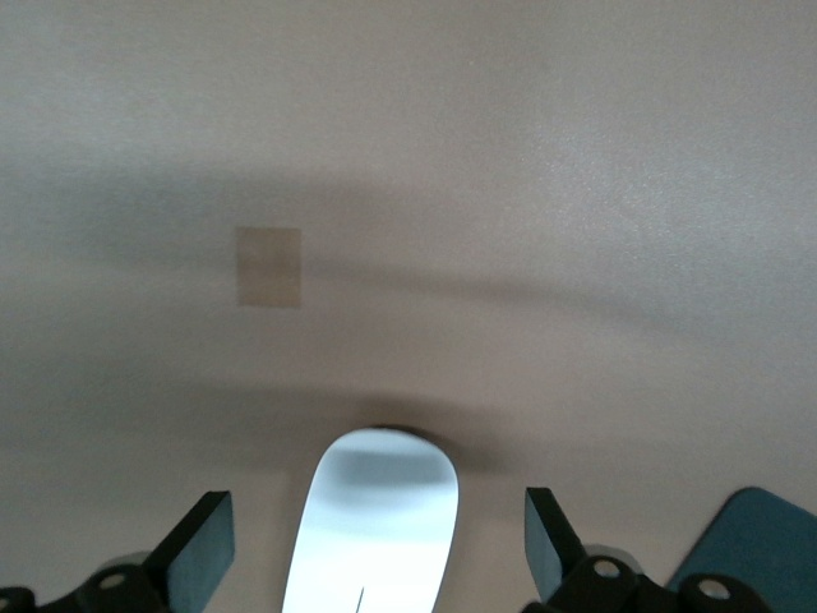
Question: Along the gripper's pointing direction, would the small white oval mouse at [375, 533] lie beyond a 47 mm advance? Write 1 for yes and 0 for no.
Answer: 0

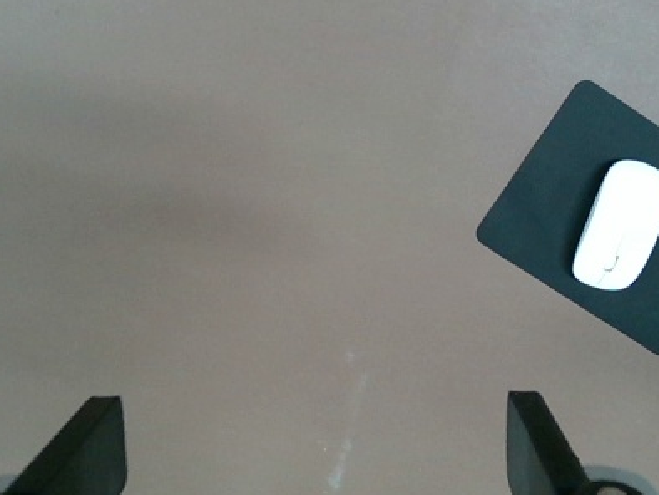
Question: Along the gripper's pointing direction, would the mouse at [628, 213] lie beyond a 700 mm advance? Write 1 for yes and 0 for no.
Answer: 0

